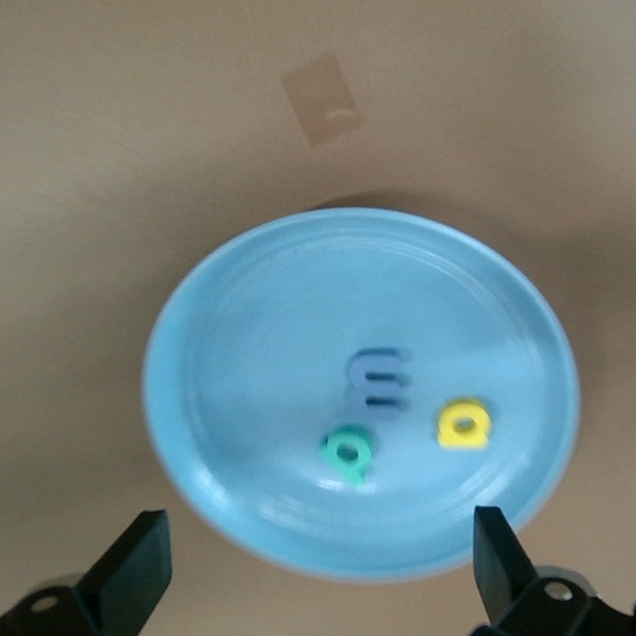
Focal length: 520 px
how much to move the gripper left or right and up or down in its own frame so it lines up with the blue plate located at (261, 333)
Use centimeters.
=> Left: 3.5 cm, then up: 5.1 cm
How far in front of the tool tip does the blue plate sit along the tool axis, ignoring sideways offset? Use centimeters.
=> 8.4 cm
